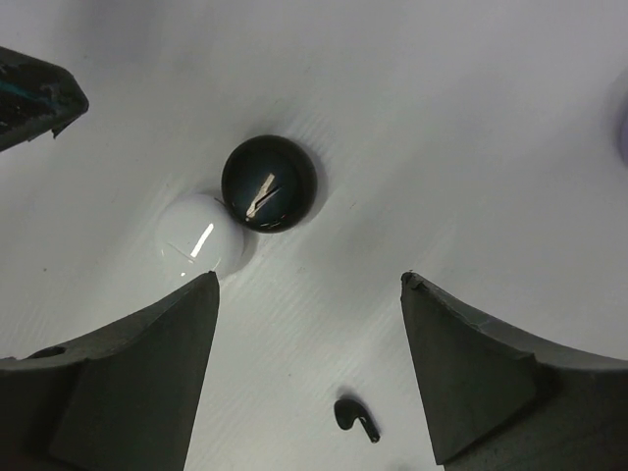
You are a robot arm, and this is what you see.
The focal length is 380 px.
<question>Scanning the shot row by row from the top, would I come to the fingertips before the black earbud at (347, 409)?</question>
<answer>yes</answer>
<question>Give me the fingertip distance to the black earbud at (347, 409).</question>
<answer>10.1cm</answer>
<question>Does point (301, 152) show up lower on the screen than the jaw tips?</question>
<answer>no</answer>
